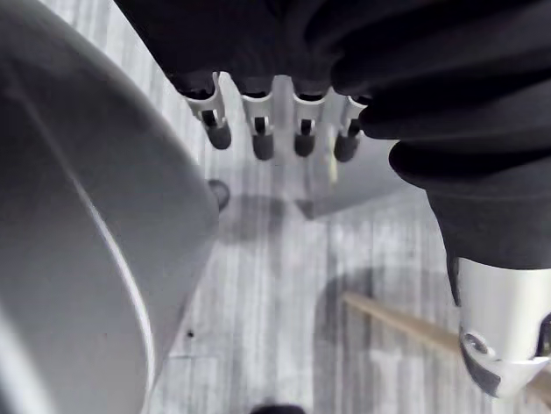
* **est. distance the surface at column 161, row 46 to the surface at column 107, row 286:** 7.5 centimeters.
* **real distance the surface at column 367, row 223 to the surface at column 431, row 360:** 33.7 centimeters.
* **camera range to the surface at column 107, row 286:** 8.8 centimeters.
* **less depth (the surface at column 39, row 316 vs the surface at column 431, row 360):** The surface at column 39, row 316.
